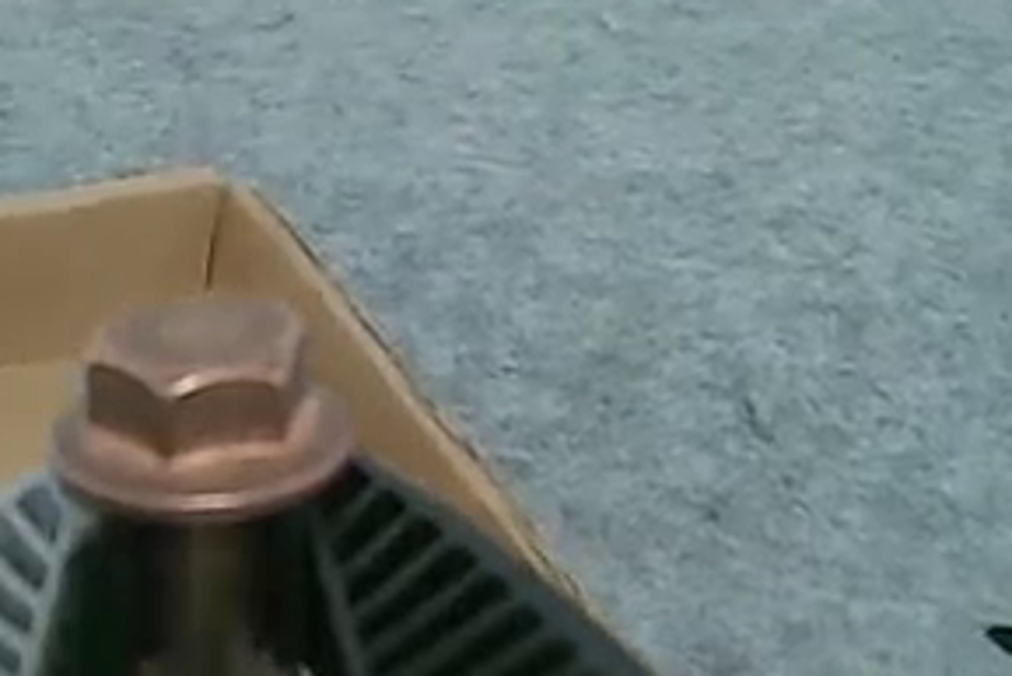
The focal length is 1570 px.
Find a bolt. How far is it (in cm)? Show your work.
Pixel: (204, 415)
Edges: (203, 295), (203, 516)
Size in pixels = 516 − 295 = 221 px
Real size ≈ 1.7 cm
Distance from the camera = focal length × real size / size in pixels = 1570 × 1.7 / 221 = 12.1 cm
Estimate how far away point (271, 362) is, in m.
0.112
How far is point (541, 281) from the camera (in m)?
0.401
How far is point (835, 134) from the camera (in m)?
0.490
